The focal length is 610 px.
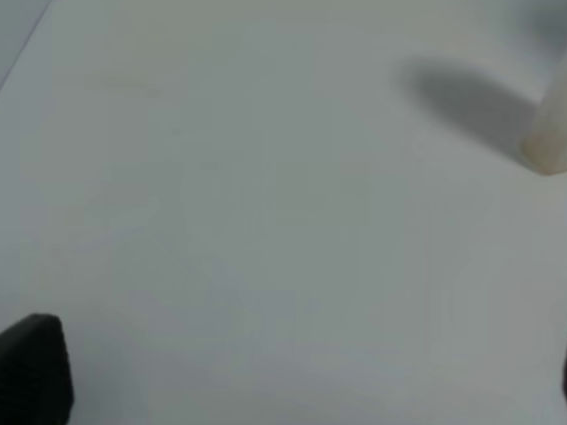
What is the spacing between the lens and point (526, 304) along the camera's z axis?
38.7cm

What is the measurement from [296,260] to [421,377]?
10.7 centimetres

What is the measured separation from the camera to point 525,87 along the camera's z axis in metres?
0.526

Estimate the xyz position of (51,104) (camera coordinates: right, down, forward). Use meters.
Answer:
(-0.190, -0.089, 0.499)

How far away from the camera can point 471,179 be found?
455 mm

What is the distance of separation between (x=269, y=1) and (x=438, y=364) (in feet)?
1.311

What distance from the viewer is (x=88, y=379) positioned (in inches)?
13.66

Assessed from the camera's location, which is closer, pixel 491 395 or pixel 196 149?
pixel 491 395

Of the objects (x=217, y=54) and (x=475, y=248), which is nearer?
(x=475, y=248)

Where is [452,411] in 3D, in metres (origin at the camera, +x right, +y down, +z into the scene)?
(0.093, 0.110, 0.341)

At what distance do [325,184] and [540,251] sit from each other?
153mm

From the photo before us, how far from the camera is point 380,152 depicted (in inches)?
18.54

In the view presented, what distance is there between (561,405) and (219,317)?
7.91 inches

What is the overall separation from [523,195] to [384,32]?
8.55 inches

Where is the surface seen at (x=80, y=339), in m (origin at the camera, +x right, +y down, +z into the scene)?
(-0.121, 0.075, 0.363)

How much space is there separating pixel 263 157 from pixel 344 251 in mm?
105

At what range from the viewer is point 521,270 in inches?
15.86

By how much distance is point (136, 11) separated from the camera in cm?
58.7

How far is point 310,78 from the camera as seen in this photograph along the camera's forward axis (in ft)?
1.731

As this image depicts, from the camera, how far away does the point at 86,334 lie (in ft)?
1.197

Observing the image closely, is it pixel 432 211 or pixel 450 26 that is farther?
pixel 450 26
